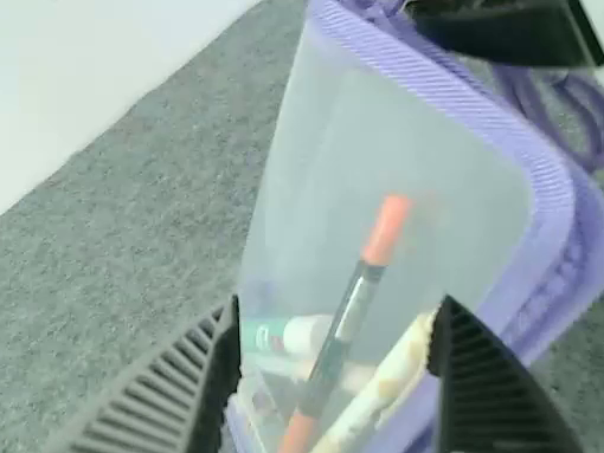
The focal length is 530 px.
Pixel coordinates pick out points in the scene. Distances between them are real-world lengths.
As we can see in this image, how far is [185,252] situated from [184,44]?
12.38 inches

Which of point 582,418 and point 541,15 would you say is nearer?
point 541,15

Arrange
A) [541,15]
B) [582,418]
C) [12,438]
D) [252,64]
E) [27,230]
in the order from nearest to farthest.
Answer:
[541,15] → [582,418] → [12,438] → [27,230] → [252,64]

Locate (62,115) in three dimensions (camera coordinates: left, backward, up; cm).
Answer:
(23.7, -52.2, 11.0)

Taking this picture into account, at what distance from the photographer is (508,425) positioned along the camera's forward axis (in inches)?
3.23

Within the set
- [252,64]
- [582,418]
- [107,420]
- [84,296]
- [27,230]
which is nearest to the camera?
[107,420]

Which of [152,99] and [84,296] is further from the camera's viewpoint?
[152,99]

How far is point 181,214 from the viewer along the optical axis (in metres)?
0.431

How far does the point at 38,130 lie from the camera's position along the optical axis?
50.7 centimetres

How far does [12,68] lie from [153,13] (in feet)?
0.534

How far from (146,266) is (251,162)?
0.411ft

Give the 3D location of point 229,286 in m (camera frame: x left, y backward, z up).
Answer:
(0.050, -0.365, -0.041)

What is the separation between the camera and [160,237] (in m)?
0.419

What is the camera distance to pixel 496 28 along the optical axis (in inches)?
5.63

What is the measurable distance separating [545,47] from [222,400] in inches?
4.49

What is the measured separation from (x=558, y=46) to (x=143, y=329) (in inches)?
11.97

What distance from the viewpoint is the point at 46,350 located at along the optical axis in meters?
0.367

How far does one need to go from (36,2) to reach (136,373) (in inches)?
19.15

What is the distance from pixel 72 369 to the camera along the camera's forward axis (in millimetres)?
350

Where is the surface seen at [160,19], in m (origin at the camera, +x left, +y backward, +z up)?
(0.153, -0.577, 0.225)

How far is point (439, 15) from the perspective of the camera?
0.164 m

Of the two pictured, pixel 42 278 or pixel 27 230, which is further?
pixel 27 230

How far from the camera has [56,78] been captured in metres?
0.507
